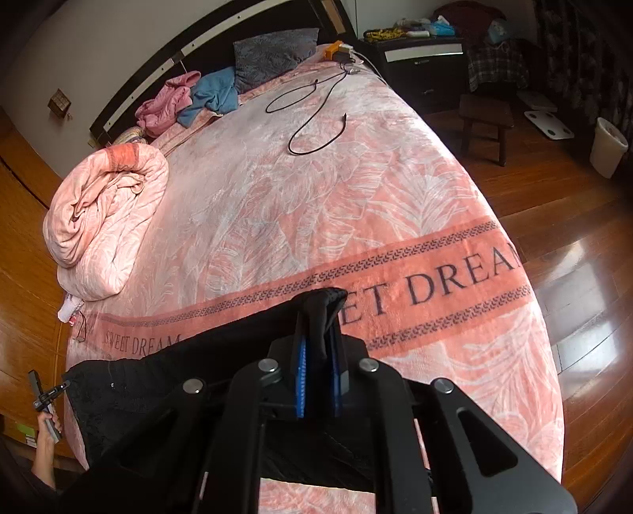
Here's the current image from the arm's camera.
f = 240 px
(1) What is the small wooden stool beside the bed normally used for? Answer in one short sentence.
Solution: It is normally used for sitting on.
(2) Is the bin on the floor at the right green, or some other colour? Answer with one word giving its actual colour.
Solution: White
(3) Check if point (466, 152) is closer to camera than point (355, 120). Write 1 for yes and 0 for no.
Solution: 0
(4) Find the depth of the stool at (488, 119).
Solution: 692 mm from the camera.
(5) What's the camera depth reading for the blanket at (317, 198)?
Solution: The camera is 420 mm from the blanket at (317, 198).
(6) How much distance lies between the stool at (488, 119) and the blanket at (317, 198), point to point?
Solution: roughly 890 mm
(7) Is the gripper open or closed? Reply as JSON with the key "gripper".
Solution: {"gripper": "closed"}
